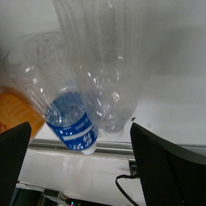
Input: Determine if the end effector, advanced 2 centimetres along its pointing direction, would still be short of the blue-label bottle at (72, 122).
1. Yes
2. No
Output: 1.
Input: Determine if the end effector, advanced 10 centimetres along its pointing direction, would still be short of the orange bottle at (6, 111).
1. No
2. Yes
Output: 1.
Input: In the left-right direction, how far is the blue-label bottle at (72, 122) from the fingers (cm)?
Output: left 1.3 centimetres
